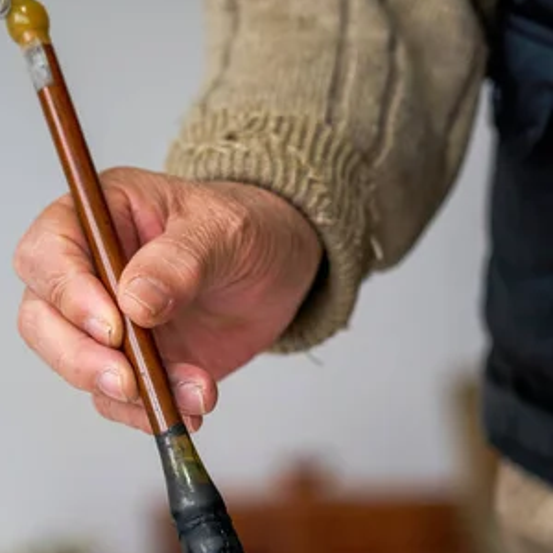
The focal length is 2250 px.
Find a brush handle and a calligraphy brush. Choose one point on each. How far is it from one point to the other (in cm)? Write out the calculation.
Brush handle: at (105, 242), depth ≈ 86.0 cm
Calligraphy brush: at (153, 382), depth ≈ 83.5 cm
Offset in the image plane ≈ 5.7 cm
Depth offset = 86.0 - 83.5 = 2.5 cm
Straight-line distance = √(offset in the image plane² + depth offset²) = √(5.7² + 2.5²) = 6.2 cm
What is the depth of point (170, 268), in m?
0.847
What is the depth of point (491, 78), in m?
1.135
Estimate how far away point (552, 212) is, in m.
1.084
